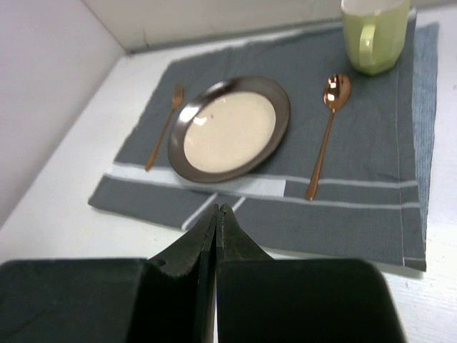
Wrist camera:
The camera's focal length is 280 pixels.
Straight-line range from the fingertips to the plate at <232, 126>: 35.8 centimeters.
In the comparison of the placemat at <364, 214> and the copper spoon at <337, 91>, the gripper's nearest is the placemat.
